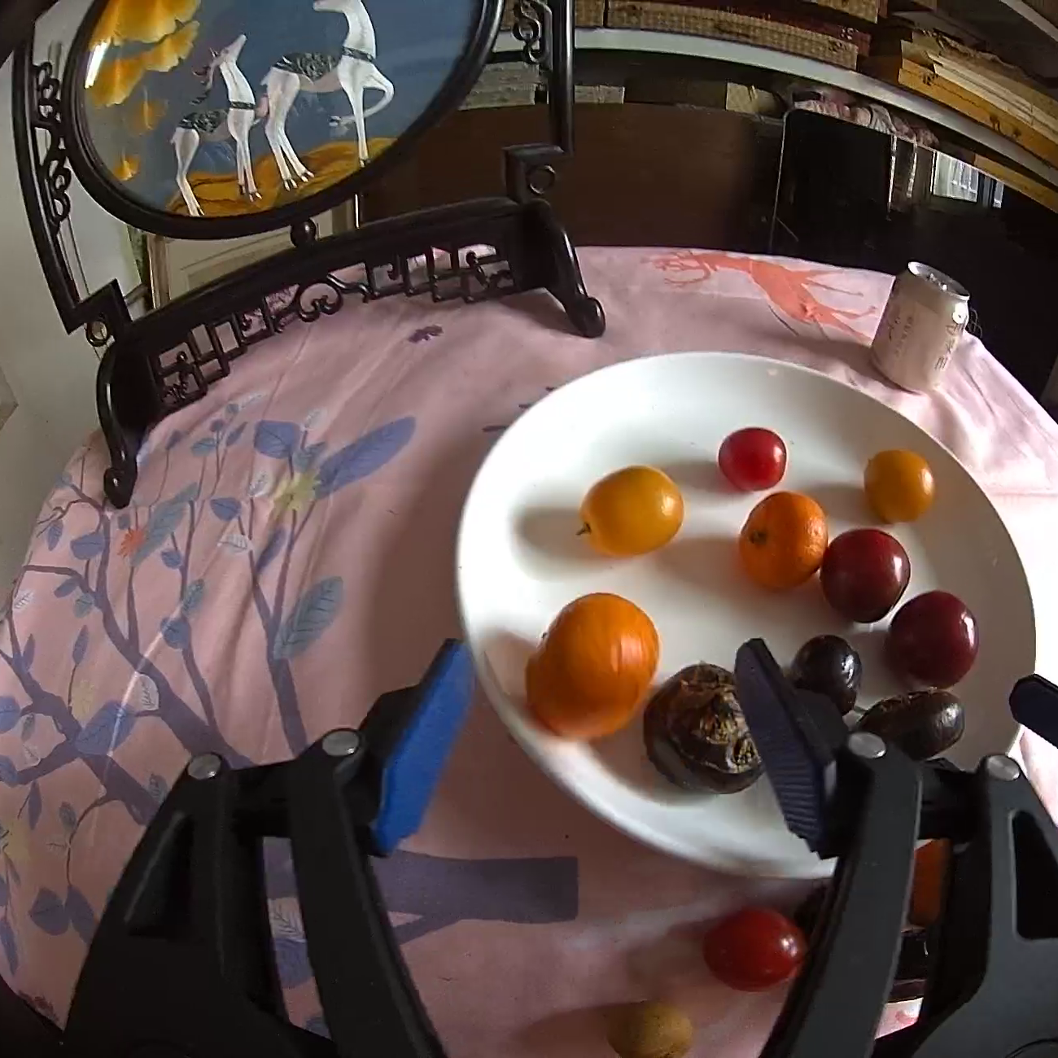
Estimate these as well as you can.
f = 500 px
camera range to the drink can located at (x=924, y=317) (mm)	282
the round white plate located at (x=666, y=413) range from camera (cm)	26
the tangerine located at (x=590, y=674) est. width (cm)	3
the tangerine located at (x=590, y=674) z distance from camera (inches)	5
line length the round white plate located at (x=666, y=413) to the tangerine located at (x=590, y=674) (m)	0.16
